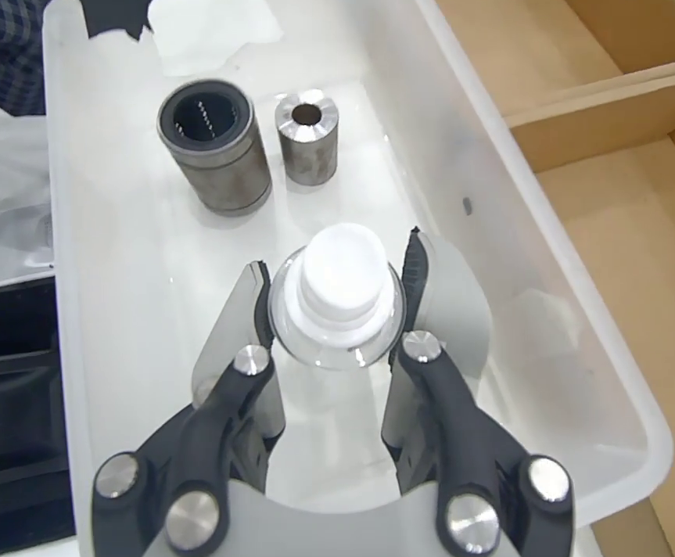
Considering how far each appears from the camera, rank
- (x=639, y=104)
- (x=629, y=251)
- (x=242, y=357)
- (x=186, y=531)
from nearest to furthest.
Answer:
1. (x=186, y=531)
2. (x=242, y=357)
3. (x=639, y=104)
4. (x=629, y=251)

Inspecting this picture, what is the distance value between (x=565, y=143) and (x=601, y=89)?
37mm

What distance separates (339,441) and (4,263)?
1.734 feet

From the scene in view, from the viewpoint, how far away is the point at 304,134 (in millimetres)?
216

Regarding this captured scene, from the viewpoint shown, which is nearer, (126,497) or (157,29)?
(126,497)

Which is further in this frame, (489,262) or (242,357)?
(489,262)

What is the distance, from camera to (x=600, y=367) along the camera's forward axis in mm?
138

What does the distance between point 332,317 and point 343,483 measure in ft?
0.51

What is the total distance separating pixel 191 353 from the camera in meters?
0.23

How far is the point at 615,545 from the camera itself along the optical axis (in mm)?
182

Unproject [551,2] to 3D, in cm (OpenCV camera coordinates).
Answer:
(19.8, -25.7, 32.2)

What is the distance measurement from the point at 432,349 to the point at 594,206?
0.25m

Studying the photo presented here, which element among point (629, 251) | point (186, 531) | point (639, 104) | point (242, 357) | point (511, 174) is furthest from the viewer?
point (629, 251)

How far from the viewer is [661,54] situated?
0.856ft

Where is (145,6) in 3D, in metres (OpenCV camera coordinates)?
(-0.108, -0.150, 0.198)

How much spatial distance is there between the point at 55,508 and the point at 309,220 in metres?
0.53

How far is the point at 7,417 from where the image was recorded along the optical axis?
1.637 feet

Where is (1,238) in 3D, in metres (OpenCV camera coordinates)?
(-0.465, -0.053, 0.501)

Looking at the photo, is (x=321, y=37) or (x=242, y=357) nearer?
(x=242, y=357)

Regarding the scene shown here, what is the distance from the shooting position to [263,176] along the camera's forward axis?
238 millimetres

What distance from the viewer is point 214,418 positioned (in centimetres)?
7.6

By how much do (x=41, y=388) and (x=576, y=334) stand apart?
0.65 meters

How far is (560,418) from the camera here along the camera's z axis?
172 millimetres
